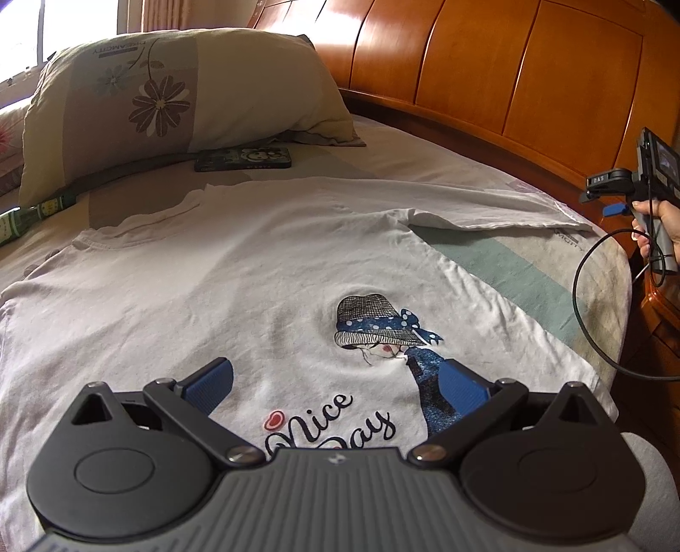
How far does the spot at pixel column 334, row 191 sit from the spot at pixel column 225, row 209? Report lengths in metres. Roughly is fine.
Around 0.14m, point to point.
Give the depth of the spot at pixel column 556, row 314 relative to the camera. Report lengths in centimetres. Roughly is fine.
It's about 27cm away.
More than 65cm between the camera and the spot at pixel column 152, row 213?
nope
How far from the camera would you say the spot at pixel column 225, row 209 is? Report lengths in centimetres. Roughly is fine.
Estimated at 35cm.
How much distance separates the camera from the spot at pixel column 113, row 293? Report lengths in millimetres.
About 236mm.
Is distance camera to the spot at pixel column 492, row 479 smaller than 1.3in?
nope
